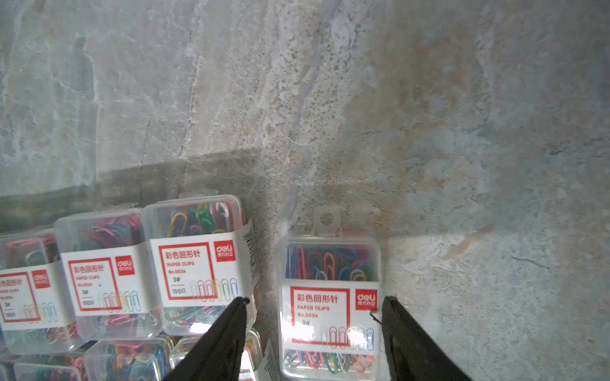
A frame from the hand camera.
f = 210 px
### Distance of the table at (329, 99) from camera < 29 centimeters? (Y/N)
Y.

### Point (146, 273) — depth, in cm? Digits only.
11.6

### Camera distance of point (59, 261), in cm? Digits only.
12.4

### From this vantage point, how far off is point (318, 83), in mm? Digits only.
117

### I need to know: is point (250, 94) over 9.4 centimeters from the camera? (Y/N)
Y.

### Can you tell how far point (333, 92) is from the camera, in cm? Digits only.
11.7

